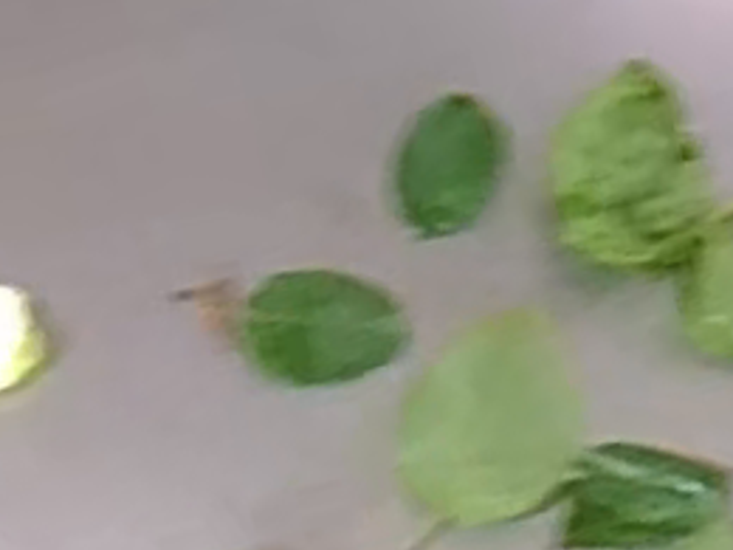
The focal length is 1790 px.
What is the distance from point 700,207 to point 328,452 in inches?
5.70

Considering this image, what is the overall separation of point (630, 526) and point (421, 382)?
7.8 centimetres

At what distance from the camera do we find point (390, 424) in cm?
55.7

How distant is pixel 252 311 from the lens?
571 millimetres

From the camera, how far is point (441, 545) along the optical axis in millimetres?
545

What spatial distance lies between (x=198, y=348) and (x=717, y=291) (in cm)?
16.3

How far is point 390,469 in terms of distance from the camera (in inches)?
21.74

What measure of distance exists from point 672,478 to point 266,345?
132 mm

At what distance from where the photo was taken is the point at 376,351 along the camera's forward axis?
0.568 meters

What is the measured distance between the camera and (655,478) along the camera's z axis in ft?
1.783

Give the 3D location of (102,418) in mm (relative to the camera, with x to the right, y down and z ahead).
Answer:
(-78, 43, 557)

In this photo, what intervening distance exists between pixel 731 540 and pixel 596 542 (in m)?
0.041

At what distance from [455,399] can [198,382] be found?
7.9 cm

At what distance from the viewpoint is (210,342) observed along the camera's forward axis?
56.6 cm

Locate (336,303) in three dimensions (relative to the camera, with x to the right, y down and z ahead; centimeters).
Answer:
(-0.9, 0.9, 57.2)

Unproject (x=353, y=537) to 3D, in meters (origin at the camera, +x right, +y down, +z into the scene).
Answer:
(-0.003, 0.079, 0.546)

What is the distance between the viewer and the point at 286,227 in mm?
580

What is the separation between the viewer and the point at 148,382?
0.561 metres
